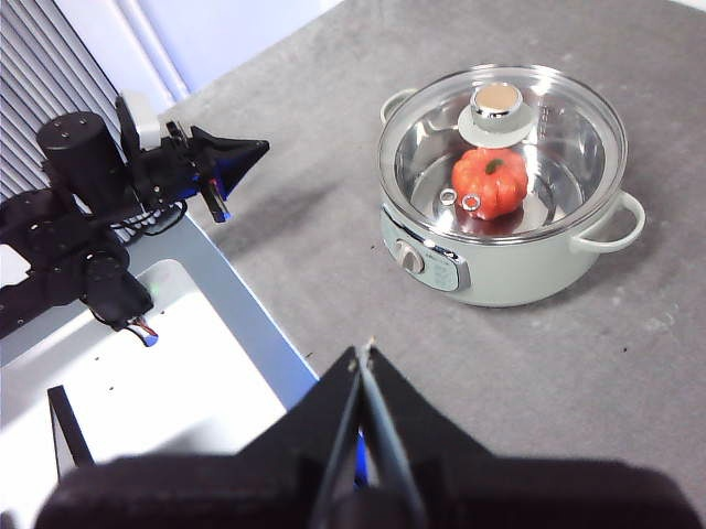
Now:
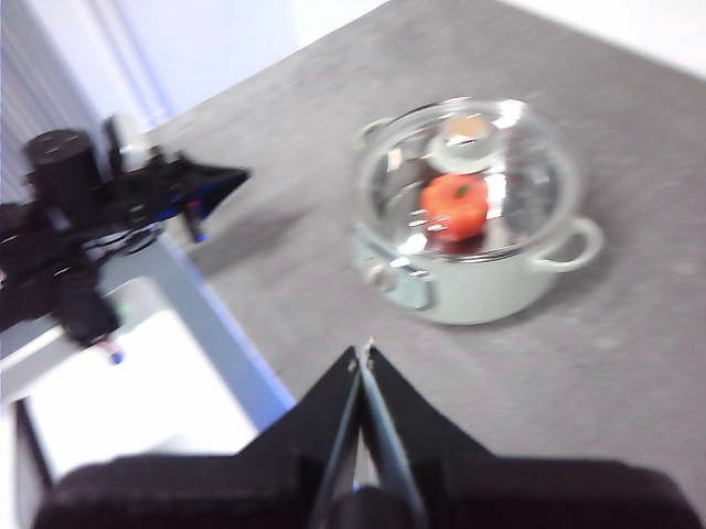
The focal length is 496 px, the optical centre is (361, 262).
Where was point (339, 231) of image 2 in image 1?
[366, 209]
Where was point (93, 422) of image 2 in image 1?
[126, 406]
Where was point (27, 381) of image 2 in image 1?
[63, 363]
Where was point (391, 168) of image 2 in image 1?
[418, 141]
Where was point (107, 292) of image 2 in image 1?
[137, 274]
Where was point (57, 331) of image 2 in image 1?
[90, 314]
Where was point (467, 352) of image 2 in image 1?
[502, 334]
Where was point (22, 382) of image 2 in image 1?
[59, 364]
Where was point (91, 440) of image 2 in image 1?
[125, 424]
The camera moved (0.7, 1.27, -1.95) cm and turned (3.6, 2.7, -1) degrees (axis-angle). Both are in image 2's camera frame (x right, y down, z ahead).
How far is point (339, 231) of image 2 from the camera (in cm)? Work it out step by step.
Match in image 1: (366, 209)
Lens distortion: small
With the camera's turn undone = (366, 209) rotated by (-3.6, -2.7, 1) degrees = (343, 240)
Shift in y = 240 − 231 = 9 px, too small to triangulate
Estimated depth ≈ 68.1 cm
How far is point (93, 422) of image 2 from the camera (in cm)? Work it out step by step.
Match in image 1: (126, 406)
Lens distortion: small
With the camera's turn undone = (126, 406) rotated by (-3.6, -2.7, 1) degrees = (89, 440)
Shift in y = 440 − 422 = 18 px
Pixels from centre = 440 − 262 = 178 px
Depth = (focal length × move down − pixels from centre × move ahead) ÷ shift = (496 × 1.27 − 178 × (-1.95)) ÷ 18 = (629.92 − (-347.1)) ÷ 18 = 977.02 ÷ 18 = 54.3 cm
